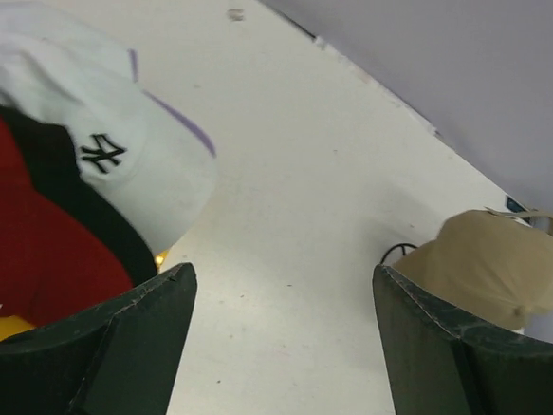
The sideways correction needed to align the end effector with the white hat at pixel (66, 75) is 19.6 cm left.
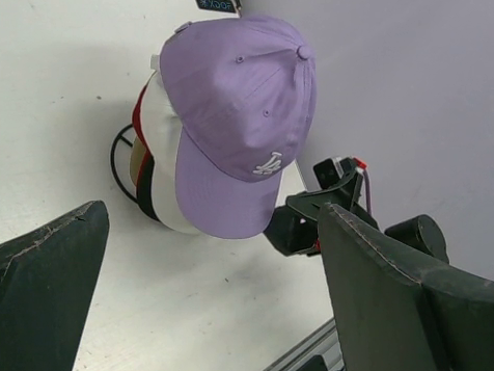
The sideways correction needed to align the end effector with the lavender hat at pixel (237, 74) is 1.5 cm right.
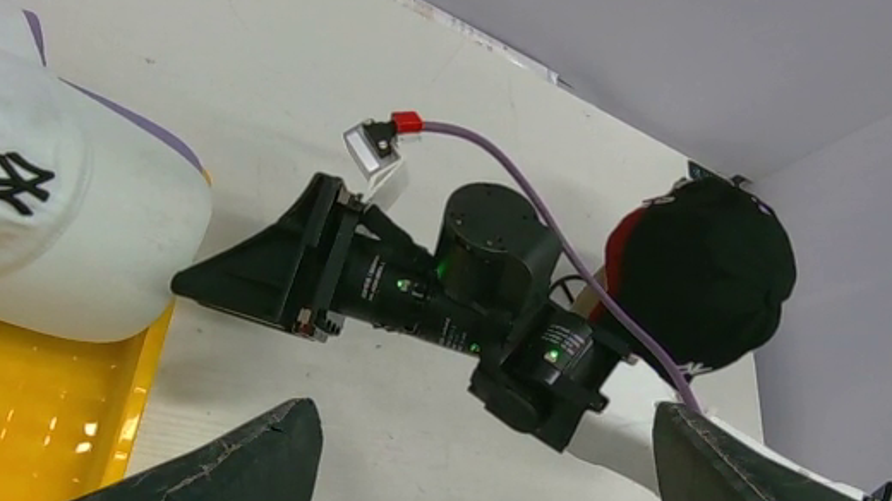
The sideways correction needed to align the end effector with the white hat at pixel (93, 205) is 26.6 cm left.
